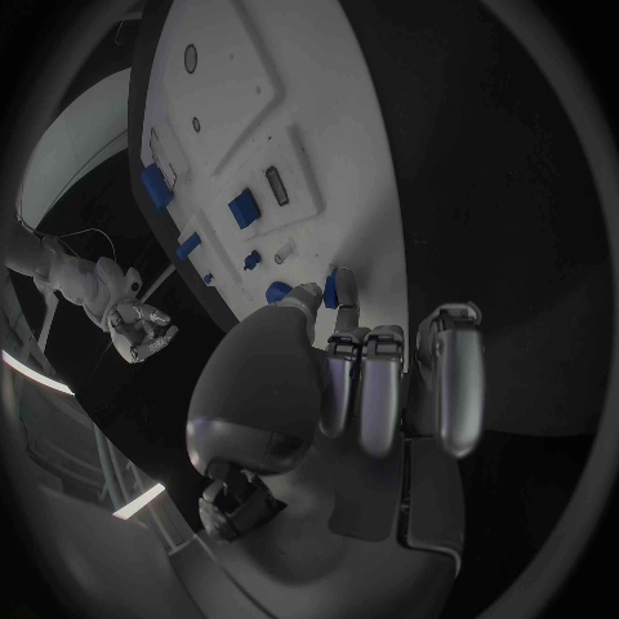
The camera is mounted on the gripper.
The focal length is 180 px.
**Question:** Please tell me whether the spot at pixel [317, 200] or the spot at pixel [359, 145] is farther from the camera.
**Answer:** The spot at pixel [317, 200].

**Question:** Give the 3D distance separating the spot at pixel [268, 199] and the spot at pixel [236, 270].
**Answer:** 0.158 m.

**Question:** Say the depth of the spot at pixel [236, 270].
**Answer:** 0.258 m.

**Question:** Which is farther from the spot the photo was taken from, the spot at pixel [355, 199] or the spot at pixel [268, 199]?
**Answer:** The spot at pixel [268, 199].

